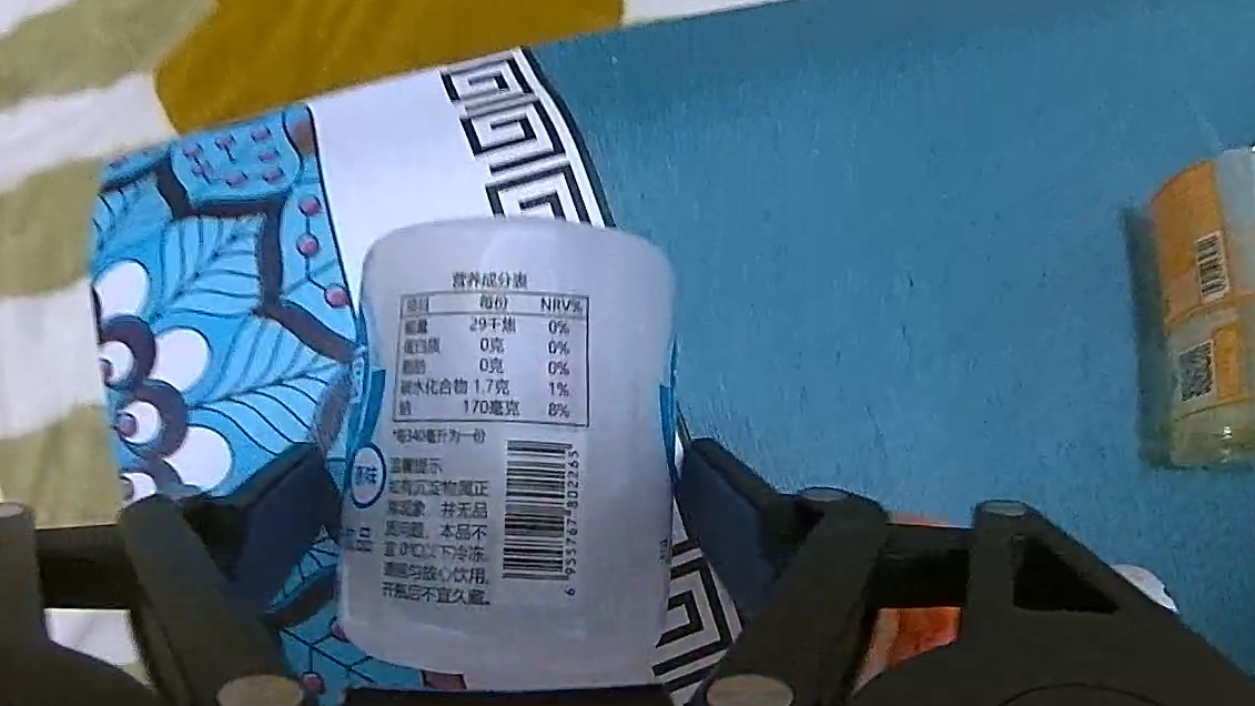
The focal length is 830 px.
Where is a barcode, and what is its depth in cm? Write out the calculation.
Pixel: (537, 469)
Edge pixels: (534, 578), (539, 440)
Size in pixels = √((539 - 534)² + (578 - 440)²) = 138 px
Real size ≈ 2.1 cm
Depth = focal length × real size / size in pixels = 830 × 2.1 / 138 = 12.6 cm
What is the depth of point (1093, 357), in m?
0.192
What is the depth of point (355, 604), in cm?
12.3
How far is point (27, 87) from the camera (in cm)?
42.7
